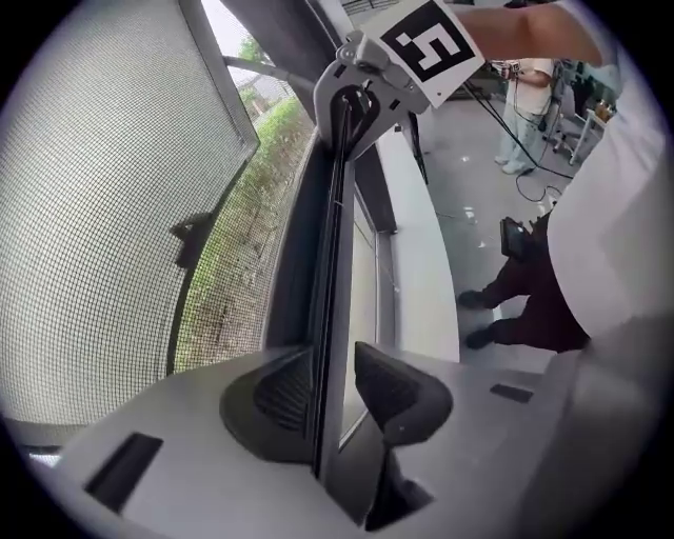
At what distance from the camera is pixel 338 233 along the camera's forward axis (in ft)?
0.482

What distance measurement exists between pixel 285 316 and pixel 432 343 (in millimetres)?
754

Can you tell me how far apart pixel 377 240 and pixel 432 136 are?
1.937 m

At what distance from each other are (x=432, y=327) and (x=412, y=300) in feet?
0.522

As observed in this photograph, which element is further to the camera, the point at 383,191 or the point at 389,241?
the point at 389,241

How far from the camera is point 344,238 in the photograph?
15.0cm

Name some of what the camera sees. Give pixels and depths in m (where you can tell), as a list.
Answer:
- dark rail [335,264]: 0.139 m
- dark sash handle [192,235]

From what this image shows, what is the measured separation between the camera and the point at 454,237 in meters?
1.060

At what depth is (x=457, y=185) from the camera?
1.166m

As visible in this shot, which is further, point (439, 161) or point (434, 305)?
point (439, 161)

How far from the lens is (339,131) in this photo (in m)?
0.160

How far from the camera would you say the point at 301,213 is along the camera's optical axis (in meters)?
0.124

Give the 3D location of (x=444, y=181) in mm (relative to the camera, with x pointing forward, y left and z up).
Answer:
(1240, -1050, 834)

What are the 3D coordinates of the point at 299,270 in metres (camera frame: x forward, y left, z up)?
(0.116, 0.026, -0.001)

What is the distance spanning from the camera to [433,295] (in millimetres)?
685

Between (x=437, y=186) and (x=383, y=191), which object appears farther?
(x=437, y=186)

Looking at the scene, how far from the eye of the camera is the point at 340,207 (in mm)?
156

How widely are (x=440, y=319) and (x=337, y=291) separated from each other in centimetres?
72.5
